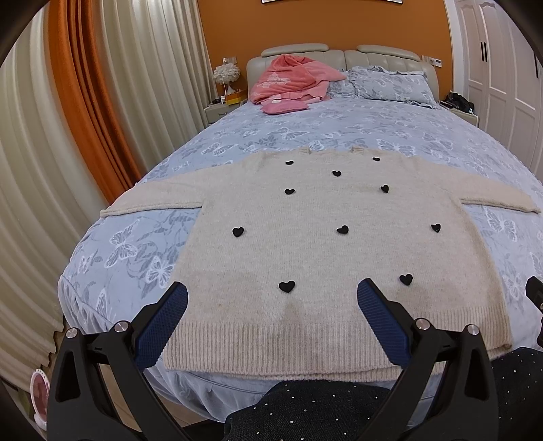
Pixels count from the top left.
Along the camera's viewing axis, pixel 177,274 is 0.29 metres out.
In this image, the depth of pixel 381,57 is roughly 1.24 metres.
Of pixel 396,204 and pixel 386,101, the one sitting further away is pixel 386,101.
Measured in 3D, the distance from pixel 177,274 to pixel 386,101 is 1.57 metres.
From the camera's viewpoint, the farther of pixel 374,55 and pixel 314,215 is pixel 374,55.
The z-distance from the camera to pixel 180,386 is 0.18 metres.
